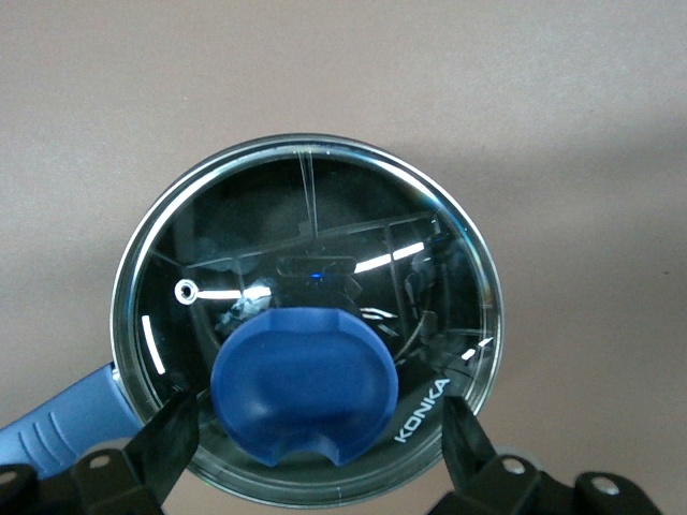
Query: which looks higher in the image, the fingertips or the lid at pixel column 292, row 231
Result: the lid at pixel column 292, row 231
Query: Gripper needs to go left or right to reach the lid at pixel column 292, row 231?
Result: left
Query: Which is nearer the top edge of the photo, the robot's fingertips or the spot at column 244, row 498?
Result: the robot's fingertips
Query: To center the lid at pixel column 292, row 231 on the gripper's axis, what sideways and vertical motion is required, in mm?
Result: 15 to the left / 74 up
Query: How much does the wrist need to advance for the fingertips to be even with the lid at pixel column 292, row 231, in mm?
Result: 33
